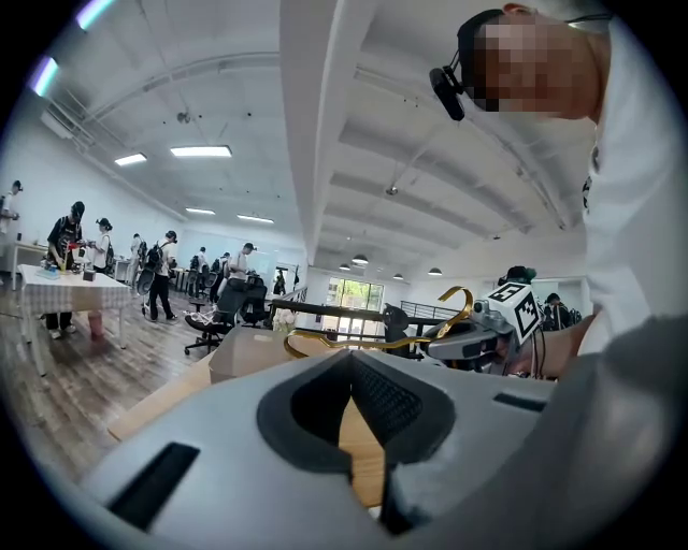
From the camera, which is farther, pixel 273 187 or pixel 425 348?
pixel 273 187

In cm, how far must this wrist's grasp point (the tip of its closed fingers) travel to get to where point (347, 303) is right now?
570.5

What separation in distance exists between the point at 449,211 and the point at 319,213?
388.0 centimetres

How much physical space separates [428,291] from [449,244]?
77.85 inches

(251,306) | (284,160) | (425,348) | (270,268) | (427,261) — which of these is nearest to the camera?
(425,348)

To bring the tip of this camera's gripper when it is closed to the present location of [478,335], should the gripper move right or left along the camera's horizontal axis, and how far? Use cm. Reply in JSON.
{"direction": "right", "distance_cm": 17.5}

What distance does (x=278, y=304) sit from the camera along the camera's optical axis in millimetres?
1367

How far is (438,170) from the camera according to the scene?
2507 millimetres

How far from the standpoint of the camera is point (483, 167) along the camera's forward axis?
210.9 cm

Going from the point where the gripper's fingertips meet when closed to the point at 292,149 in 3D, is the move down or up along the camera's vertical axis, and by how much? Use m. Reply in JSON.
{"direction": "up", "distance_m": 0.970}

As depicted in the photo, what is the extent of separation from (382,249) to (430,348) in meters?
6.03

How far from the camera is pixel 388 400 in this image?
0.07m

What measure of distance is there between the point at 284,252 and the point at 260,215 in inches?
67.74

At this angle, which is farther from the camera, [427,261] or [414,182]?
[427,261]

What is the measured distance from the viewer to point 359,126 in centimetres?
204.1

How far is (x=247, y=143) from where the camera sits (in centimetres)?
240.4

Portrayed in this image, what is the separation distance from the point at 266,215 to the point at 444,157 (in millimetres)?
5558

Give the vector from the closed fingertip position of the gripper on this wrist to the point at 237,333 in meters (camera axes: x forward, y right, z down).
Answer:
(0.446, -0.443, 0.190)

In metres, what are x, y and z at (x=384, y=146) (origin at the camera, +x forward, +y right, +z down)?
(2.294, 0.645, -2.134)

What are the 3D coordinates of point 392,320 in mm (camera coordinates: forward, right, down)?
(1131, 342, 349)

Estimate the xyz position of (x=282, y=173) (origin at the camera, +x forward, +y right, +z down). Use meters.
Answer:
(3.443, -1.551, -2.426)

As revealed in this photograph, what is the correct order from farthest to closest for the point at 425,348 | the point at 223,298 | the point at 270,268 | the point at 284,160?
the point at 270,268 > the point at 284,160 > the point at 223,298 > the point at 425,348

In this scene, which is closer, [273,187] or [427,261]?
[273,187]

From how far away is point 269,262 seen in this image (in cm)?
529.7

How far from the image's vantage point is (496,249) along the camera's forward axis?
4.41 metres

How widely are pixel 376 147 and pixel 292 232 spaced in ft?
13.38

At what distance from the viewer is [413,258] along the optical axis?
6.11 meters
